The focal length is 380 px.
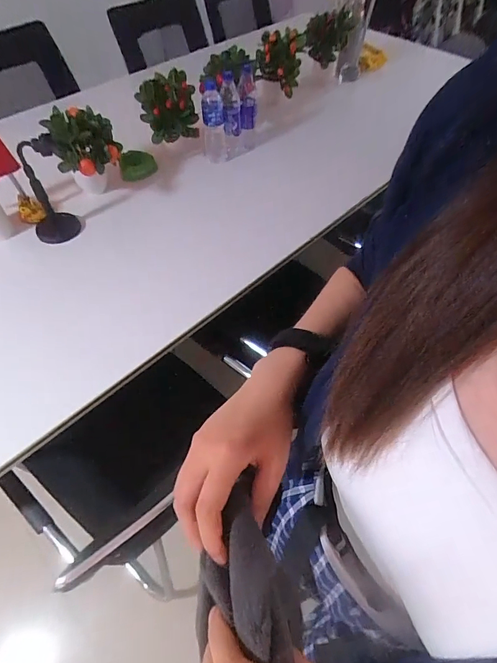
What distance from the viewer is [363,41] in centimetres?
137.7

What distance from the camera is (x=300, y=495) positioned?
44.7 centimetres

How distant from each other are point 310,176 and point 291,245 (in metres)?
0.297

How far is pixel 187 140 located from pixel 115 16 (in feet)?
2.203

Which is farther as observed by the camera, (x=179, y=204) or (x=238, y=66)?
(x=179, y=204)

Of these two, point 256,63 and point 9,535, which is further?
point 9,535

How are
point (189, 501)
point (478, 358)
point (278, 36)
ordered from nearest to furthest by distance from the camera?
point (478, 358), point (189, 501), point (278, 36)

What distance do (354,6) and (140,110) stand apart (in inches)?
32.42

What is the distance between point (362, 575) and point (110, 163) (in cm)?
106.9

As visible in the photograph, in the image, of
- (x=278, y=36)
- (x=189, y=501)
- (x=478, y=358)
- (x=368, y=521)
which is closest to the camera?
(x=478, y=358)

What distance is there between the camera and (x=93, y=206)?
1.093 m

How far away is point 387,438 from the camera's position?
0.680 feet

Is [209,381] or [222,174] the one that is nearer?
[209,381]

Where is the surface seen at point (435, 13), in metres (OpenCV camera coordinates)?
(0.988, -1.676, 2.012)

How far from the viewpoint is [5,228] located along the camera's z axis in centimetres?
100.0

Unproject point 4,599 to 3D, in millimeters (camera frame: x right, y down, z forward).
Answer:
(-1030, 1136, 1615)

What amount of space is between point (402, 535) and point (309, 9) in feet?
8.485

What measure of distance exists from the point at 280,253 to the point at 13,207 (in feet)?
3.272

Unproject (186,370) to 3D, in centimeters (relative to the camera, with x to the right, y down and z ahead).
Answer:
(-17.8, 11.2, 109.4)

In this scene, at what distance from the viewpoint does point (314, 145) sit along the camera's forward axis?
4.739 ft

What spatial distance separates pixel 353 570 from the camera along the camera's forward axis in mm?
351

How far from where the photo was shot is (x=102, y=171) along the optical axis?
1033 millimetres

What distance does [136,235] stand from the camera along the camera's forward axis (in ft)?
4.171
